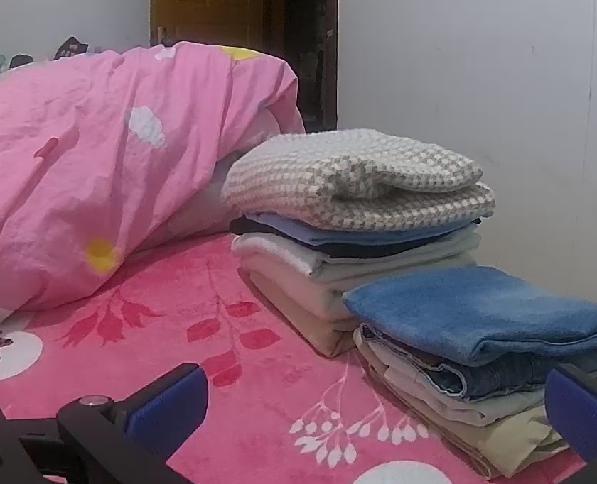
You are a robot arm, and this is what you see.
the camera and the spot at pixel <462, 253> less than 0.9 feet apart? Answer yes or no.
No
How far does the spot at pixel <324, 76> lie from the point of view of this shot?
7.6 feet
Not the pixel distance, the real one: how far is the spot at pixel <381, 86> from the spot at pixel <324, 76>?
1.4 feet
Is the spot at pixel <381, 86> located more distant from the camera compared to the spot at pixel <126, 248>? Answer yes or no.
Yes
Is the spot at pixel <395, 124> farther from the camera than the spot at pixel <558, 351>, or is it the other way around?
The spot at pixel <395, 124>
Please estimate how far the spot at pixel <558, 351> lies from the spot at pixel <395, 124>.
5.4 feet
